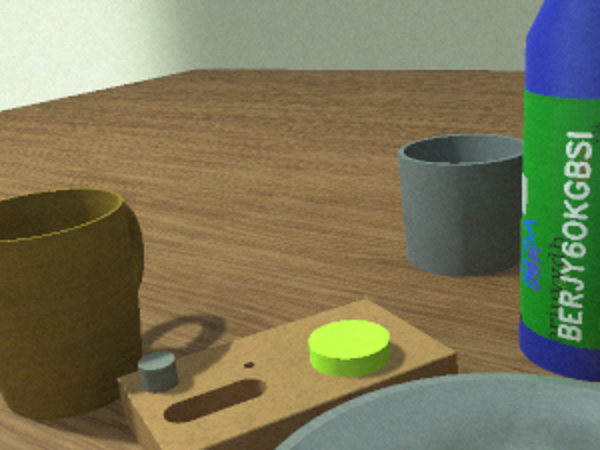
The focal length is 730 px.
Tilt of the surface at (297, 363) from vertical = 90 degrees
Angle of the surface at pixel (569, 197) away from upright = 0 degrees
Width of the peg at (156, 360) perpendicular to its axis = 14 mm
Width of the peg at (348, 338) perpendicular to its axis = 32 mm
